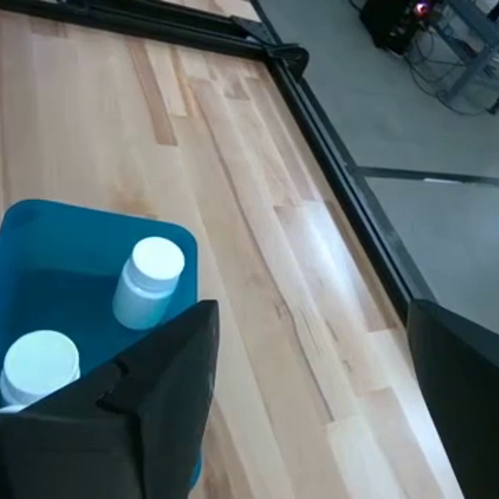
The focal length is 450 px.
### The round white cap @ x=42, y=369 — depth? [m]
Somewhere near 0.235 meters.

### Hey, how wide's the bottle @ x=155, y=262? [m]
0.037 meters

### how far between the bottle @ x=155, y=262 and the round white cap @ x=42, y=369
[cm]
About 9.5 centimeters.

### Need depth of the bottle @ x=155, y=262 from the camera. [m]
Somewhere near 0.302 meters.

